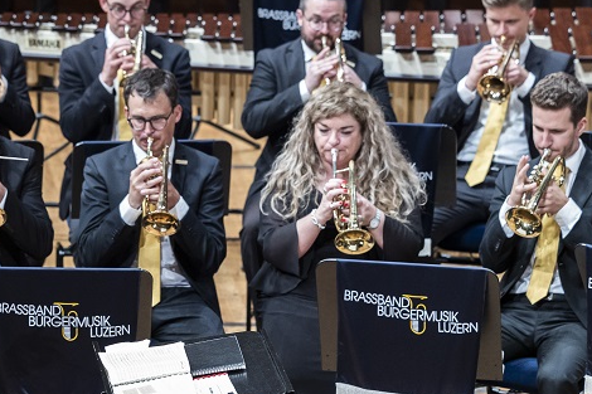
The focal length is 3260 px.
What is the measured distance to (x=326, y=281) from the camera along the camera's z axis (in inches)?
396

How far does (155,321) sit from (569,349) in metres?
1.52

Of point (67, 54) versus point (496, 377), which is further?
point (67, 54)

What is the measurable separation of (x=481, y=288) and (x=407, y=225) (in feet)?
4.46

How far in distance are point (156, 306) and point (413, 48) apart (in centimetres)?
409

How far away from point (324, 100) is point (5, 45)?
109 inches

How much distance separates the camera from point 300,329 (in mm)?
11113

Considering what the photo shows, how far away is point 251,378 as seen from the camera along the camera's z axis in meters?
9.23

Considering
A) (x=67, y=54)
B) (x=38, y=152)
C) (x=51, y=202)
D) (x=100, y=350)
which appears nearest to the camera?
(x=100, y=350)

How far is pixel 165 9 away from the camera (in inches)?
798

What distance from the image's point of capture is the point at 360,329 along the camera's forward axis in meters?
10.1

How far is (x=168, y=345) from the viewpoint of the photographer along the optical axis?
946cm

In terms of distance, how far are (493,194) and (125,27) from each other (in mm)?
1819

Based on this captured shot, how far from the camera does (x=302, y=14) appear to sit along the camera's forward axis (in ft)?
44.5

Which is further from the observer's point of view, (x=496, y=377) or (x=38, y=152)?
(x=38, y=152)

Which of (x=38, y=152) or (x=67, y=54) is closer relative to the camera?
(x=38, y=152)

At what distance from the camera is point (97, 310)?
32.9 feet

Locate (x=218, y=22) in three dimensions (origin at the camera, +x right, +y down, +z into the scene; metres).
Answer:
(-0.38, -0.86, 16.00)

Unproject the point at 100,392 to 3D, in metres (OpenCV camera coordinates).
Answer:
(-0.61, 0.61, 10.15)

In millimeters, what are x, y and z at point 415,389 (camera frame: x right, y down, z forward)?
(366, 594, 10088)

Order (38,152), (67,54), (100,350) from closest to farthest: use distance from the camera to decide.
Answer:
(100,350)
(38,152)
(67,54)

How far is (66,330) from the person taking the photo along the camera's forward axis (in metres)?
10.0

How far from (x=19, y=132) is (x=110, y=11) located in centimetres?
72
